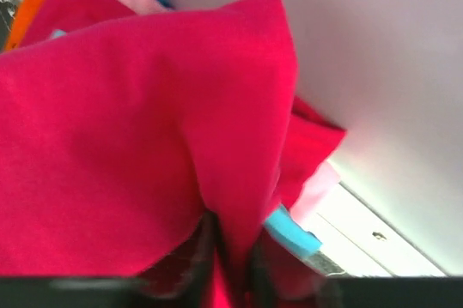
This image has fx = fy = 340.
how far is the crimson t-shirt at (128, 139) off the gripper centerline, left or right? left by 3.9 cm
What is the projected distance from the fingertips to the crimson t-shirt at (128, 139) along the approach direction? 1.4 cm
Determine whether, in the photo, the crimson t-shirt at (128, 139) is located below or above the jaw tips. above
